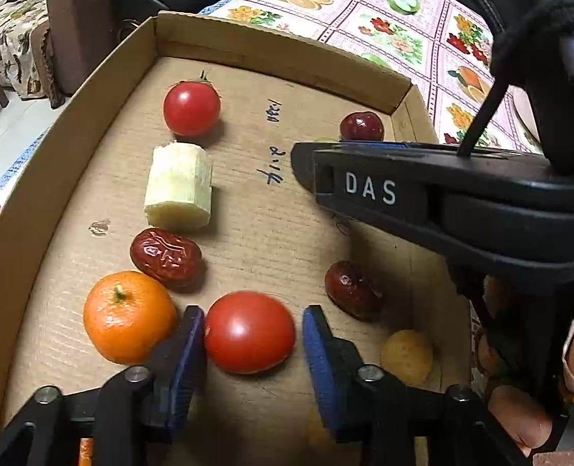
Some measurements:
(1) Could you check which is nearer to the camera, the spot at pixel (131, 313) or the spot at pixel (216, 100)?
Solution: The spot at pixel (131, 313)
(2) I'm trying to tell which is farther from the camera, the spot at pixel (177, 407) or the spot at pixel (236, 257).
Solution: The spot at pixel (236, 257)
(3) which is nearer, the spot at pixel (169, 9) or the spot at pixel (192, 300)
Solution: The spot at pixel (192, 300)
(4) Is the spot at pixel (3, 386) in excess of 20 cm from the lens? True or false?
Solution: False
